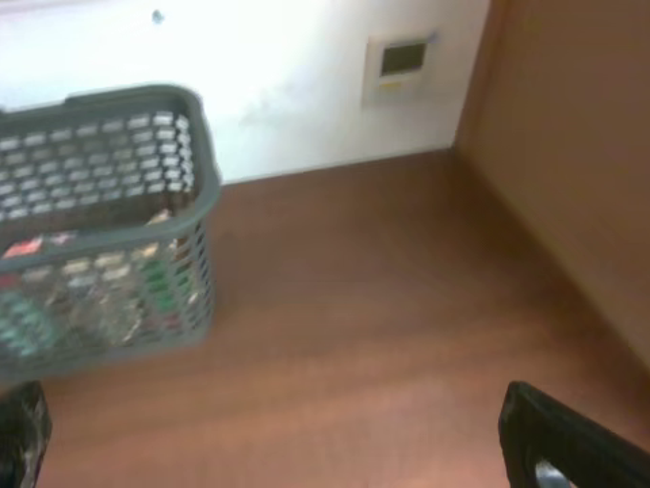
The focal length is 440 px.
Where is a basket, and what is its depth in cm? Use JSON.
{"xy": [30, 273], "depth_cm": 43.4}
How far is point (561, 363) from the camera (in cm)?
60.8
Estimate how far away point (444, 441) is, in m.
0.543
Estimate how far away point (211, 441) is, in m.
0.553
